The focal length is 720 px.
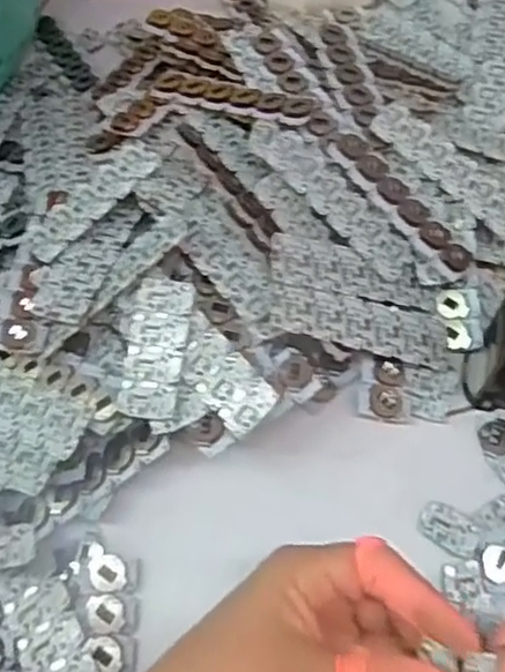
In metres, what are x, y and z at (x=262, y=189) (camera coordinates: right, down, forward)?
(0.006, -0.086, 0.413)

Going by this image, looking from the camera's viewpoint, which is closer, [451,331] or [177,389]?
[177,389]

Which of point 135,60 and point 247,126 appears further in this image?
point 135,60

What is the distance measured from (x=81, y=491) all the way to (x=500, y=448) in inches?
8.94

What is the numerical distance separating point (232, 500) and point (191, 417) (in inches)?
2.09

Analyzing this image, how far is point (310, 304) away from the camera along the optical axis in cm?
40.1

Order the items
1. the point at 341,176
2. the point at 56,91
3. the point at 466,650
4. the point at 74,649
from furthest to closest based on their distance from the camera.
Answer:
the point at 56,91, the point at 341,176, the point at 74,649, the point at 466,650

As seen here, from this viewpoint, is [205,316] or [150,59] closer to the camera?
[205,316]

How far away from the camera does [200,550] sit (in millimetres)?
403

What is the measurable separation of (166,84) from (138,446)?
0.740 feet

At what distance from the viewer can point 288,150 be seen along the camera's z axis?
1.381 feet

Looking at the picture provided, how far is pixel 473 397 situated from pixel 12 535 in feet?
0.831

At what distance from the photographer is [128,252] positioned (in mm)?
410

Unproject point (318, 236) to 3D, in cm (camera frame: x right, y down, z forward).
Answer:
(3.9, -6.0, 42.3)

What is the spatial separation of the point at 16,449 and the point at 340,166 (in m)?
0.240

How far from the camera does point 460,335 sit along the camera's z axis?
422mm

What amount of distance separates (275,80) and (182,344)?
18.5cm

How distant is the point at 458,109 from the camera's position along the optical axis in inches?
18.43

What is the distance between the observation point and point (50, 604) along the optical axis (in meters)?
0.391

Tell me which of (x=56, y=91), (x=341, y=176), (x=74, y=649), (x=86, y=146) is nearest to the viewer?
(x=74, y=649)

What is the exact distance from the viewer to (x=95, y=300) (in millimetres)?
398

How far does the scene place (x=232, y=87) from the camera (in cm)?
44.7

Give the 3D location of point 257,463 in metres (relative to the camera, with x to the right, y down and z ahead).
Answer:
(0.003, 0.067, 0.409)
